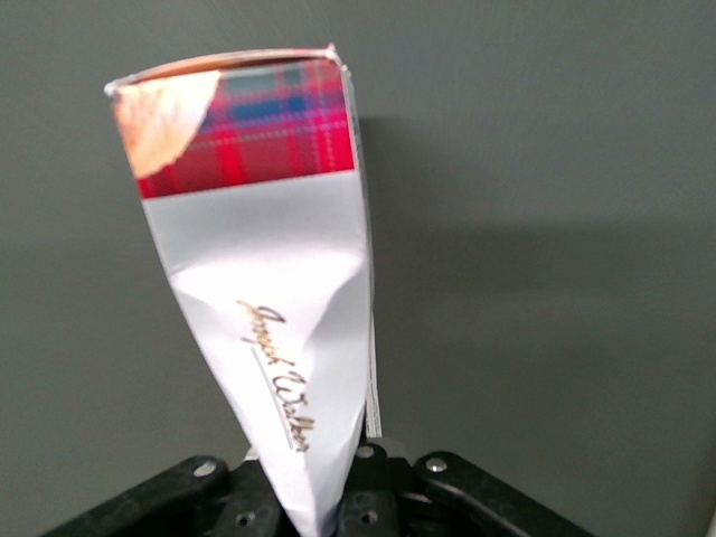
1. Work out which of the spot at pixel x=191, y=271 and the spot at pixel x=182, y=330 is closer to the camera.
The spot at pixel x=191, y=271.
2. Let me know whether the spot at pixel x=181, y=241 is farther from the camera than 200 mm. Write 1 for yes and 0 for no.
0
3. does the spot at pixel x=209, y=142 exceed 140 mm in distance from the camera
Write 1 for yes and 0 for no.
0
4. Is the gap between the camera and the spot at pixel x=262, y=354 smaller than 35 mm? Write 1 for yes and 0 for no.
0
5. Tell me how far into the scene the spot at pixel x=291, y=314 sits, measured from the camera.
Approximately 77 mm.
